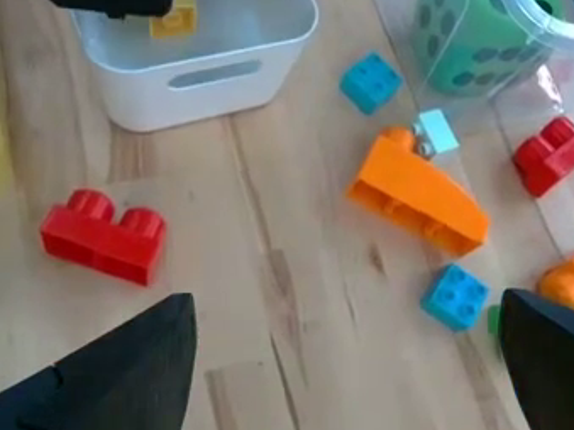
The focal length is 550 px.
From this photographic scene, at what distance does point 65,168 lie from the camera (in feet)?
1.16

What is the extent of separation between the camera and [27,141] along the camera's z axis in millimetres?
355

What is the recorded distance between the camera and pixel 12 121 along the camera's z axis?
358 millimetres

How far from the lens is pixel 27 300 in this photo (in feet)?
1.05

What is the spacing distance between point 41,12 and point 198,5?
0.11 m

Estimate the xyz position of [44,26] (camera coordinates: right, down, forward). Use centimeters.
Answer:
(-16.6, -13.0, 38.8)

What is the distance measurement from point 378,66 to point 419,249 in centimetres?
13.8

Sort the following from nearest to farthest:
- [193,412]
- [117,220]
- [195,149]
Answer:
[193,412]
[117,220]
[195,149]

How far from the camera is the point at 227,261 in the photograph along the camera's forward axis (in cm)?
35.3

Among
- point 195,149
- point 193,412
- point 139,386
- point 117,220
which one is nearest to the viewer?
point 139,386

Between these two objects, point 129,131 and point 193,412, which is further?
point 129,131

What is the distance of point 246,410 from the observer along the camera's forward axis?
322mm

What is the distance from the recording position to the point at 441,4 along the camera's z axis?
1.222 feet

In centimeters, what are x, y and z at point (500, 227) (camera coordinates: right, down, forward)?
(15.9, 0.9, 40.3)

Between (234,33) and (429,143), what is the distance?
0.540 ft

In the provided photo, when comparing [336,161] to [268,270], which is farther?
[336,161]

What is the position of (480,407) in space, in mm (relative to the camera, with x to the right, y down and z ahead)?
(126, 125, 350)

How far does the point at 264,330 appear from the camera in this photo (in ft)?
1.12

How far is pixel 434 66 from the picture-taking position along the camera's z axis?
40.1cm

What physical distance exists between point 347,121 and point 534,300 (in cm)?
32.4

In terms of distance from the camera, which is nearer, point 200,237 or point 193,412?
point 193,412

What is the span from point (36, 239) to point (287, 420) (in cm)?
18.4
